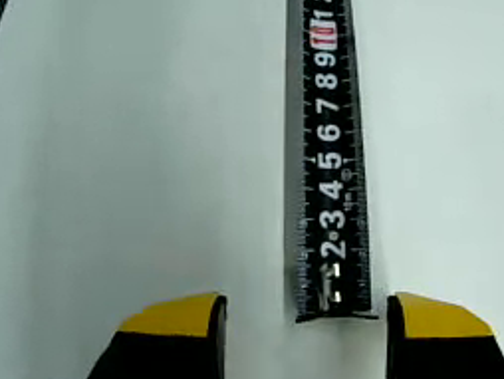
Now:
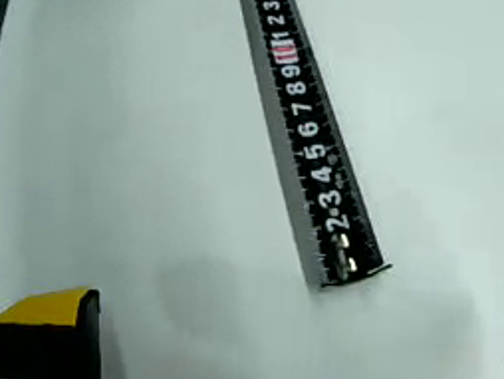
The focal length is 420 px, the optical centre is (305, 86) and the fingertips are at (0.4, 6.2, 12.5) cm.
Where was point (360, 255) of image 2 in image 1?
[348, 291]
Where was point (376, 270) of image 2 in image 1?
[360, 314]
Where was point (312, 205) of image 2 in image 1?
[310, 222]
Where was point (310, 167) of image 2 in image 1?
[320, 178]
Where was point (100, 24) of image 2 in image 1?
out of view
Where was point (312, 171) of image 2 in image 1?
[321, 183]
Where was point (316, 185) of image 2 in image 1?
[321, 200]
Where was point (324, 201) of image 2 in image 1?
[325, 220]
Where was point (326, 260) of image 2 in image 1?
[310, 288]
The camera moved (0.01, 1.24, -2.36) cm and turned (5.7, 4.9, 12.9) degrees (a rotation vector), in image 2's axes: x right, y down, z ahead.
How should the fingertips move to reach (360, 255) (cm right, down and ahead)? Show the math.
Match in image 1: (348, 291)
Lens distortion: large, but it mostly cancels out here
Without the rotation = (348, 291) rotated by (-5.7, -4.9, -12.9) degrees = (365, 331)
Parallax in y = 331 - 255 = 76 px
Pixels from centre = 331 - 86 = 245 px
Depth = (focal length * move down - pixels from centre * move ahead) / parallax = (420 * 1.24 - 245 * (-2.36)) / 76 = (520.8 - (-578.2)) / 76 = 1099 / 76 = 14.5 cm
Right of the camera ≈ 2.0 cm
Down from the camera ≈ 6.2 cm
Offset = (right, down, depth) - fingertips = (2.0, 6.2, 14.5) - (0.4, 6.2, 12.5) = (1.6, 0.0, 2.0) cm
If I closed now, would that point be between the fingertips? no
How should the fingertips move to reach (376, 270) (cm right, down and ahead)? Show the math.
Match in image 1: (360, 314)
Lens distortion: large, but it mostly cancels out here
Without the rotation = (360, 314) rotated by (-5.7, -4.9, -12.9) degrees = (383, 352)
Parallax in y = 352 - 270 = 82 px
Pixels from centre = 352 - 86 = 266 px
Depth = (focal length * move down - pixels from centre * move ahead) / parallax = (420 * 1.24 - 266 * (-2.36)) / 82 = (520.8 - (-627.76)) / 82 = 1148.56 / 82 = 14.0 cm
Right of the camera ≈ 2.5 cm
Down from the camera ≈ 6.6 cm
Offset = (right, down, depth) - fingertips = (2.5, 6.6, 14.0) - (0.4, 6.2, 12.5) = (2.1, 0.4, 1.5) cm
If I closed now, would that point be between the fingertips? maybe
